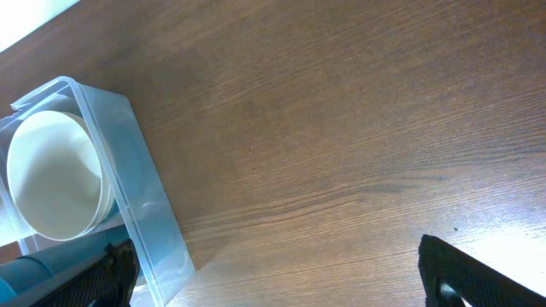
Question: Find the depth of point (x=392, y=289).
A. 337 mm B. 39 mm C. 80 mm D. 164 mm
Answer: A

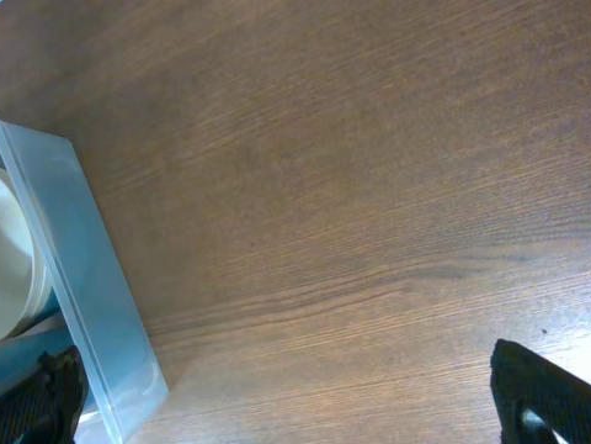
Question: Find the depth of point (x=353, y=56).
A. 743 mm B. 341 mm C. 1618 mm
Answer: B

